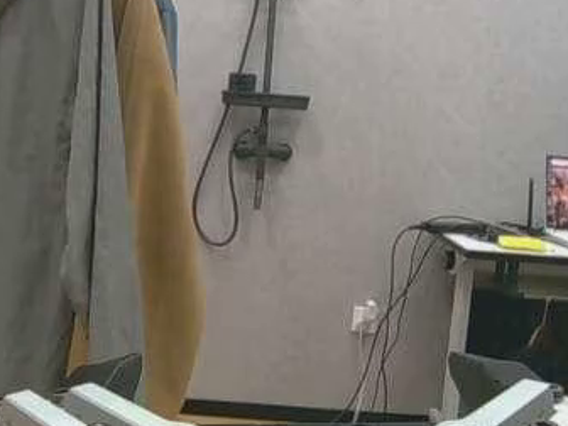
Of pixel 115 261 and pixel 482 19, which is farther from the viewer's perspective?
pixel 482 19

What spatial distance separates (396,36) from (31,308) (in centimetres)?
171.2

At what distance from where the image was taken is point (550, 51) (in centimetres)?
220.4

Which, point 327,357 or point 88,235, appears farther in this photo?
point 327,357

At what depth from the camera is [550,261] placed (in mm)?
1743

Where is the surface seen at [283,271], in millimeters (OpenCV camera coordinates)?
(-4, 199, 2275)

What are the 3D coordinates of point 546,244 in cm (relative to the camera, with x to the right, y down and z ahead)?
(75.5, 9.0, 192.8)

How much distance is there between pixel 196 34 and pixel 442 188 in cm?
96.3

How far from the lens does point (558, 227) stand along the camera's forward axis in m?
2.030

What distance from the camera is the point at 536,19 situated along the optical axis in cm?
219.1

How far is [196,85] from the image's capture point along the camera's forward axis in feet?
7.208

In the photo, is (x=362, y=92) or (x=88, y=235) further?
(x=362, y=92)

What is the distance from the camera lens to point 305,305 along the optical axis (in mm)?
2290

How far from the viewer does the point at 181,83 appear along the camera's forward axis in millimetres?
2184

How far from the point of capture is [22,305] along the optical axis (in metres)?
0.774

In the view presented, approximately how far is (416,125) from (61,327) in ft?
5.442

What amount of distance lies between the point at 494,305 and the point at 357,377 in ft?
1.852

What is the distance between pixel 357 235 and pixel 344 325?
1.035ft

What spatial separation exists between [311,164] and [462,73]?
0.579m

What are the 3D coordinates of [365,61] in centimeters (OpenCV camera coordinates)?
(26.9, -49.9, 219.8)

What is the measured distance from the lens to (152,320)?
82.9 centimetres
